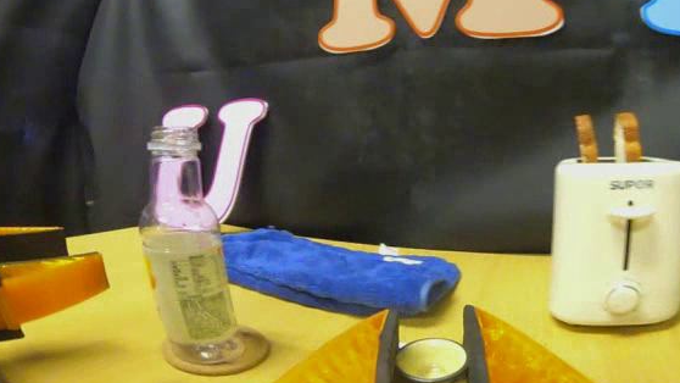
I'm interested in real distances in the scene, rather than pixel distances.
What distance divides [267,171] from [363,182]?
0.692 ft

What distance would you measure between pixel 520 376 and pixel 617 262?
28.3 cm

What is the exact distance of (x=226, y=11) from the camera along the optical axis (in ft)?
2.45

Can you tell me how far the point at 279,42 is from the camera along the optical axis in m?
0.69

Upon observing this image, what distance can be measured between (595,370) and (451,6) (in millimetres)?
575

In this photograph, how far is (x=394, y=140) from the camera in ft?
2.10

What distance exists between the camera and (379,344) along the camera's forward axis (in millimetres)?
119

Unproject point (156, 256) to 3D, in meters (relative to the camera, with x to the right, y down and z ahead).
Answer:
(-0.137, 0.057, 0.264)

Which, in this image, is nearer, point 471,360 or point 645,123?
point 471,360

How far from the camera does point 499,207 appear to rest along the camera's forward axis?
0.59 metres

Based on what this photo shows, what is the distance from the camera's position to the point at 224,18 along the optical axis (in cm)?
75.3

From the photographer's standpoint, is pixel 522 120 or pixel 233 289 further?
pixel 522 120

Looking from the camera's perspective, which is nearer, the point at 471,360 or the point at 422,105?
the point at 471,360

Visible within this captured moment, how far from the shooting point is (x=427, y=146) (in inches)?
24.38

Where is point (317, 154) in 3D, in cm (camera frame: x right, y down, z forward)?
(-4.3, -7.6, 71.6)

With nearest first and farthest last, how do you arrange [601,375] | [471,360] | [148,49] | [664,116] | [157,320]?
[471,360] → [601,375] → [157,320] → [664,116] → [148,49]

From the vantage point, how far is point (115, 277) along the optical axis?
496 millimetres

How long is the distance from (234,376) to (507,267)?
0.43 meters

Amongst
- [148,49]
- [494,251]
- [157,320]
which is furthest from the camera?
[148,49]

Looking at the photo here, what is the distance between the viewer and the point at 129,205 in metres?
0.94

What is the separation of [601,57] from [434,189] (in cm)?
36.8

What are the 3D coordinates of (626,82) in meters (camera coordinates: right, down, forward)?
(0.430, -0.182, 0.450)

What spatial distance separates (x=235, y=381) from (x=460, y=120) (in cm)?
51.0
